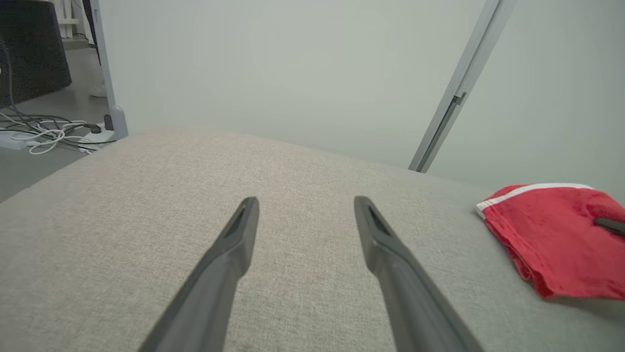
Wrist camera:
excess range of the spot at (x=521, y=92) relative to the spot at (x=61, y=231): 460mm
the spot at (x=319, y=23)/the spot at (x=148, y=243) farther from lens: the spot at (x=319, y=23)
range to the spot at (x=308, y=251): 232mm
